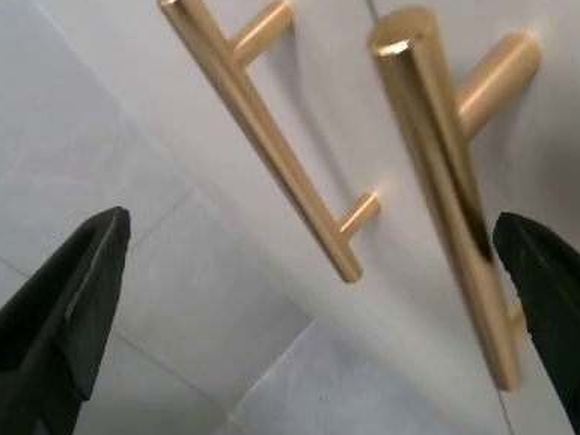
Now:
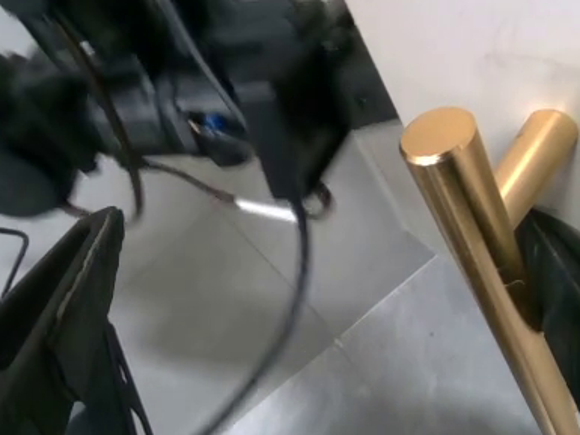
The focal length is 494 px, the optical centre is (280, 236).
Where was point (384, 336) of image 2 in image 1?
[276, 406]
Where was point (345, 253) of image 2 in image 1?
[221, 333]
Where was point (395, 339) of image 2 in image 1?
[286, 408]
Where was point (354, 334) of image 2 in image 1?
[246, 408]
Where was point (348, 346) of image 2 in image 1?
[241, 422]
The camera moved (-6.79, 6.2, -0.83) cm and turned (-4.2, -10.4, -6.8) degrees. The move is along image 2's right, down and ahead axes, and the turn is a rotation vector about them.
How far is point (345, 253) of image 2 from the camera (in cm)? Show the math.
Same point in image 1: (221, 333)
Lens distortion: small
With the camera's turn undone = (221, 333) rotated by (4.2, 10.4, 6.8) degrees = (302, 293)
Shift in x = 302 - 345 = -43 px
Pixels from centre = 302 - 280 = 22 px
Depth = (focal length · move right - pixels from centre · move ahead) / shift = (494 · (-6.79) - 22 · (-0.83)) / (-43) = (-3354.26 - (-18.26)) / (-43) = -3336 / (-43) = 77.6 cm
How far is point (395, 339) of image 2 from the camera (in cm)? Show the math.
Same point in image 1: (286, 408)
Lens distortion: small
With the camera's turn undone = (286, 408) rotated by (4.2, 10.4, 6.8) degrees = (357, 375)
Shift in x = 357 - 395 = -38 px
Pixels from centre = 357 - 280 = 77 px
Depth = (focal length · move right - pixels from centre · move ahead) / shift = (494 · (-6.79) - 77 · (-0.83)) / (-38) = (-3354.26 - (-63.91)) / (-38) = -3290.35 / (-38) = 86.6 cm
